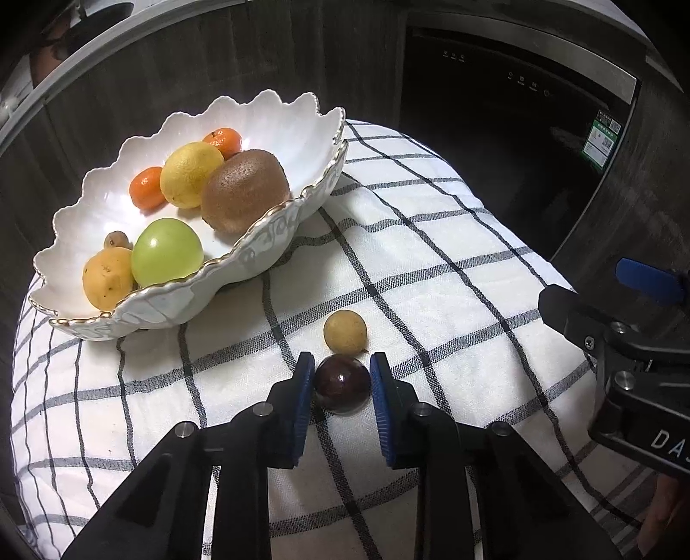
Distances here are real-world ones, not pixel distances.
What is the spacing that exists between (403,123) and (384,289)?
748 mm

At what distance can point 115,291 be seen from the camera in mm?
118

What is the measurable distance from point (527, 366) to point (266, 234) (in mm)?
159

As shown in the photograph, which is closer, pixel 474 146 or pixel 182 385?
pixel 182 385

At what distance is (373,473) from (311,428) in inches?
1.49

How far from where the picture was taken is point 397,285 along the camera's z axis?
0.527 feet

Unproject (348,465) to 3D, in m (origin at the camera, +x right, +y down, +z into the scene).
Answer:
(0.003, 0.081, 0.106)

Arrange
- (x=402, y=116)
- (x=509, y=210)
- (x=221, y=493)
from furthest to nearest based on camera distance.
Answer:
(x=402, y=116)
(x=509, y=210)
(x=221, y=493)

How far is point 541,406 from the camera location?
11.2cm

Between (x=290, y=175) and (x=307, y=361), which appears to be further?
(x=290, y=175)

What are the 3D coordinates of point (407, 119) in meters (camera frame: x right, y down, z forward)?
(0.194, -0.516, 0.646)

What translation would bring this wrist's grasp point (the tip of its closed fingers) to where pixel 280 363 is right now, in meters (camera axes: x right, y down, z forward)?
(-0.032, 0.003, 0.005)

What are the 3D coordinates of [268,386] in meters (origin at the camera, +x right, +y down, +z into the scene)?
(-0.038, 0.049, 0.129)

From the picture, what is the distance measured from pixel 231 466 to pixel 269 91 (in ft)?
1.001

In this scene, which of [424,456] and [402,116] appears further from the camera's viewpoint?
[402,116]

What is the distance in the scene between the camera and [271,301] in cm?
15.7

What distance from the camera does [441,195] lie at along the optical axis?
21.3 cm

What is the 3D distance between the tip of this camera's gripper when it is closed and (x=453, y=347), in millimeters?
63

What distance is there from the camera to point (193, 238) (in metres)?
0.139

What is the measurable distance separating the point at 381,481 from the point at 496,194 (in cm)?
57.1

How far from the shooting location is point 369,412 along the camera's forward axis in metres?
0.121

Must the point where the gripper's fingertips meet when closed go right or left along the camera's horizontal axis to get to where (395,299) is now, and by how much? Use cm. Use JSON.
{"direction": "right", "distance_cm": 3.2}

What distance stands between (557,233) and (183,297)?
53.1 centimetres

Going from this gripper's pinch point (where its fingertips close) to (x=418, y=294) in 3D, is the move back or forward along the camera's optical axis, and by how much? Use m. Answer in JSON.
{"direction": "forward", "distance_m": 0.026}

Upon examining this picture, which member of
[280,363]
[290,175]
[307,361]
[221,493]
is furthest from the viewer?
[290,175]

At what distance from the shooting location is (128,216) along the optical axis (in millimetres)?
203

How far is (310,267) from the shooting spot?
0.170 meters
